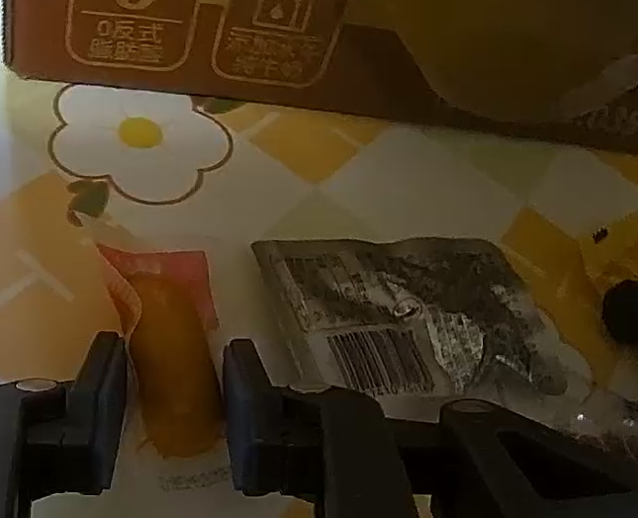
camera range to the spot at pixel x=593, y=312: 231 mm.
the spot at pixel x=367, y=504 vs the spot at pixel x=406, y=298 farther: The spot at pixel x=406, y=298.
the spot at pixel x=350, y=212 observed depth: 225 mm.
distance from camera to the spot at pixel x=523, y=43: 220 mm.
